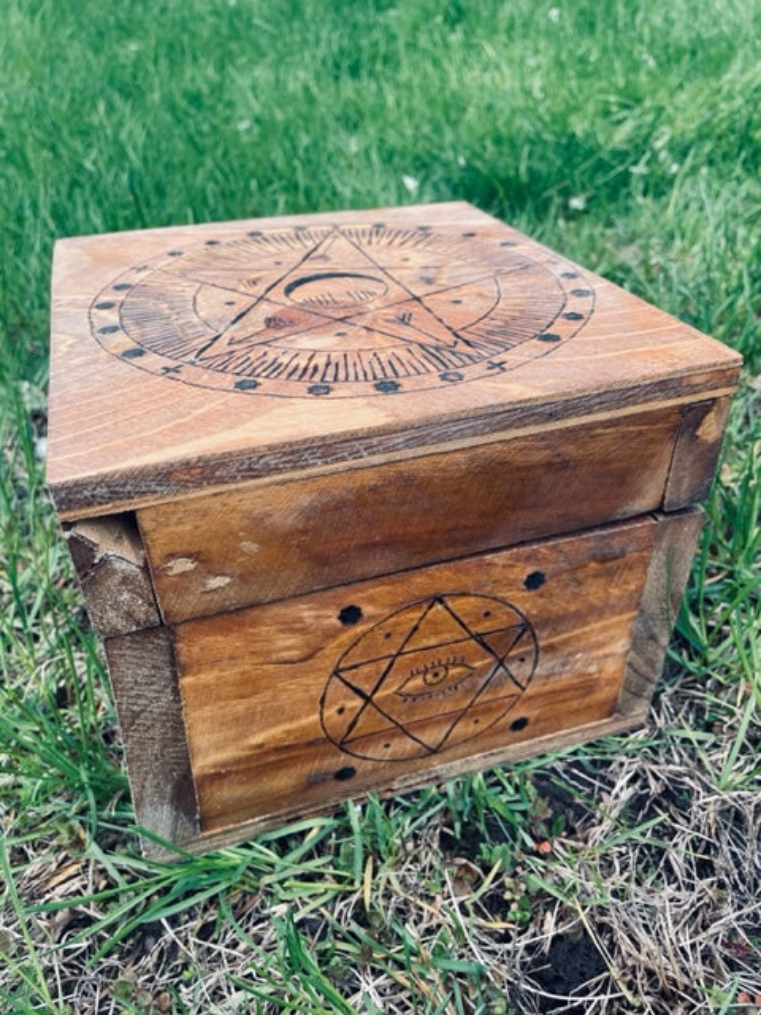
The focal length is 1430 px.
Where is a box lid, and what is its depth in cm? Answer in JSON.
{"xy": [333, 346], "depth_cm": 53.5}
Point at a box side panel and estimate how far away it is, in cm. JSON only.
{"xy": [405, 511], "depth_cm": 50.5}
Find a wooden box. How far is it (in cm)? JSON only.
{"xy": [368, 503], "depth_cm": 49.7}
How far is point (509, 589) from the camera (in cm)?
54.8
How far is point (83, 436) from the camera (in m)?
0.48
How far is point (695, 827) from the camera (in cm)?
58.0
